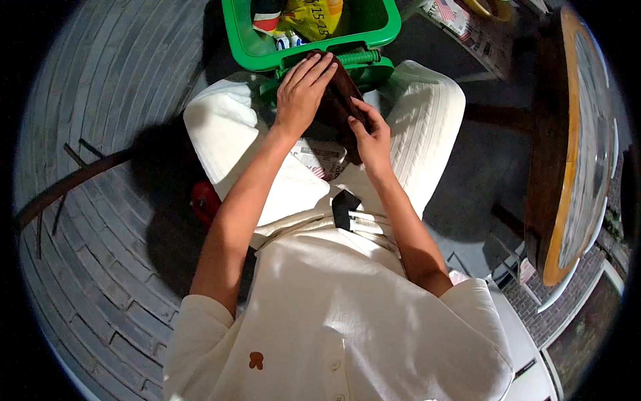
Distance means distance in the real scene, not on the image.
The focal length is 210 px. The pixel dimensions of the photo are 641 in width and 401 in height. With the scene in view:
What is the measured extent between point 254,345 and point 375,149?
0.355 m

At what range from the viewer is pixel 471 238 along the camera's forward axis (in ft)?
4.041

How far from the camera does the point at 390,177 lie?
14.33 inches

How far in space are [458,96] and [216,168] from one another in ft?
1.857

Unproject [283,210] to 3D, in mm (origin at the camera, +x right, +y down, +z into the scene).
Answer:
(-97, 30, 471)

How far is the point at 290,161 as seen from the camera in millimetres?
468

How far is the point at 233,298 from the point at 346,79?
437 millimetres

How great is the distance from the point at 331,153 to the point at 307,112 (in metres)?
0.206

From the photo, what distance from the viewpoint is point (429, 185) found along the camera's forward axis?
44.5cm

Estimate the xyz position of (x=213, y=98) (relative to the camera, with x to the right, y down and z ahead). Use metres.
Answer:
(-0.252, -0.222, 0.372)

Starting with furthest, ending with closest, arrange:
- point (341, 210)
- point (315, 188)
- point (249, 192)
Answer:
point (315, 188) → point (341, 210) → point (249, 192)

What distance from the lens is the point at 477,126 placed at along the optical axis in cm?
91.0

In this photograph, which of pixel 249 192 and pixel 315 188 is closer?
pixel 249 192

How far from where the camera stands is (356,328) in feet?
0.733

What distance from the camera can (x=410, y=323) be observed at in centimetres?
21.2

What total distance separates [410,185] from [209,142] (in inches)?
17.74

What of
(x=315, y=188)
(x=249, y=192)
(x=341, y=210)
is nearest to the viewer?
(x=249, y=192)

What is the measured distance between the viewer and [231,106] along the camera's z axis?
405 mm

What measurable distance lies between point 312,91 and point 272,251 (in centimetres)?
31.2

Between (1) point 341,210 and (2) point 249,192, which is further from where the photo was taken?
(1) point 341,210

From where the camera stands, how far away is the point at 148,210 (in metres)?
0.536

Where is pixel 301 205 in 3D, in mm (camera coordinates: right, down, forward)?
(-54, 20, 472)
